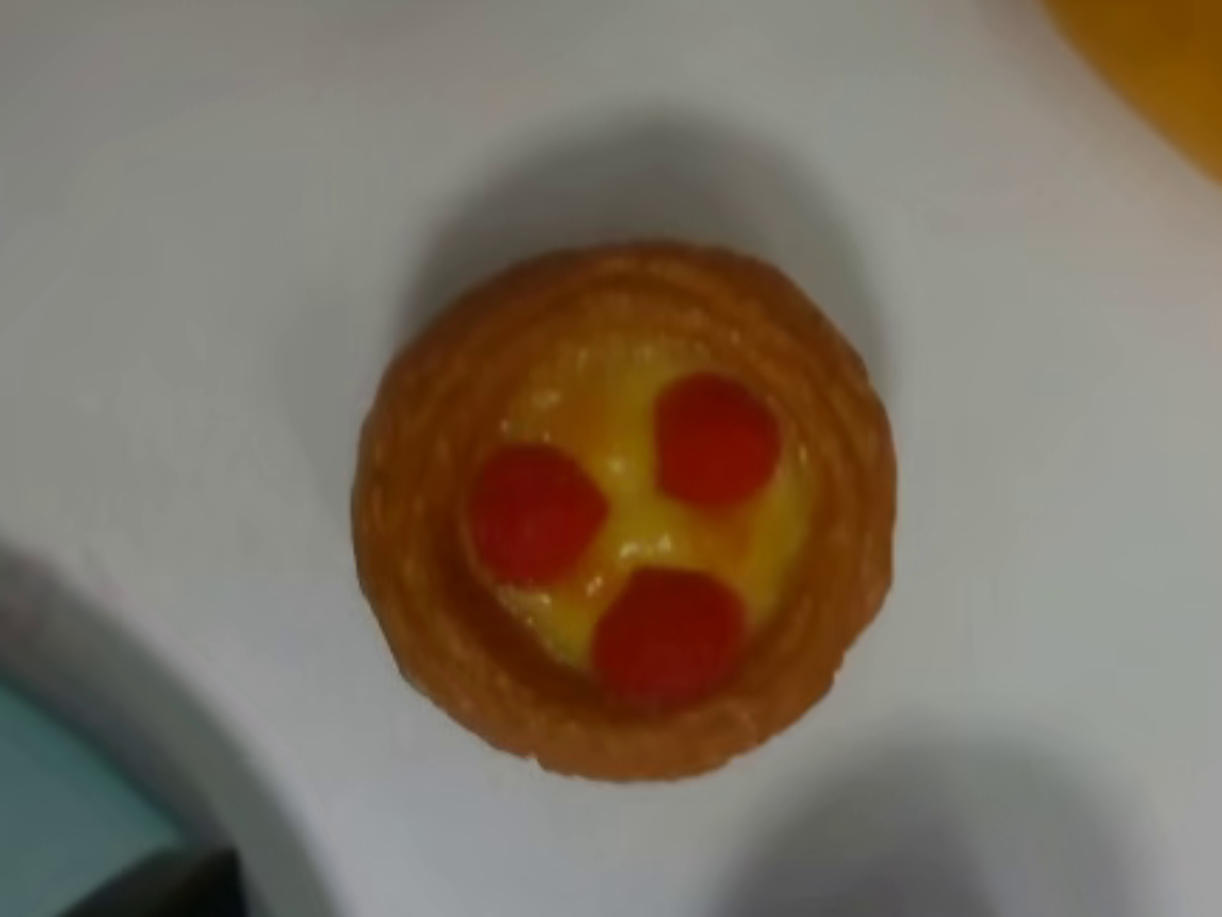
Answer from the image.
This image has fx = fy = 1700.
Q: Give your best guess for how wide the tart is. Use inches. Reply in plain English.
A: I'd say 2.7 inches.
